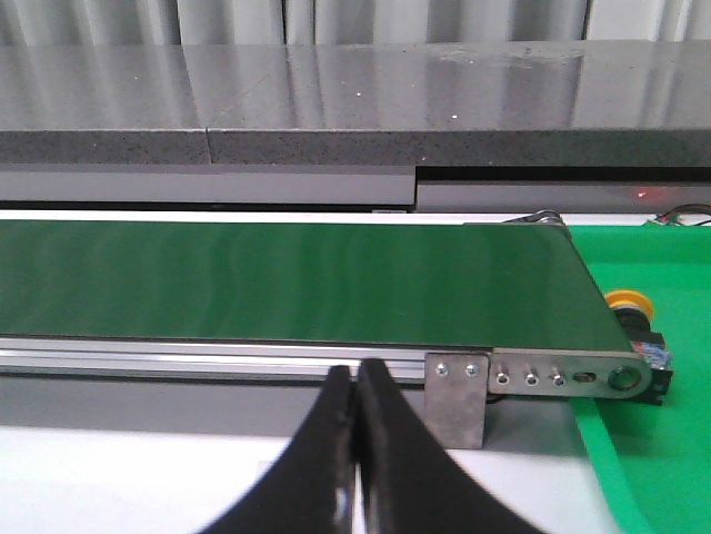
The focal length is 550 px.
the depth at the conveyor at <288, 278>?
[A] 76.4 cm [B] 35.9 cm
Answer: B
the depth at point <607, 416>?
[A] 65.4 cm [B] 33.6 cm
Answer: B
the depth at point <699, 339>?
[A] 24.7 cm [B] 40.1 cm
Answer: B
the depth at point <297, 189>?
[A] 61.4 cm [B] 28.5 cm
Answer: A
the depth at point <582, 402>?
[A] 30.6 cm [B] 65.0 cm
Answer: A
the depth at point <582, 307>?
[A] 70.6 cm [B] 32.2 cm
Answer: B
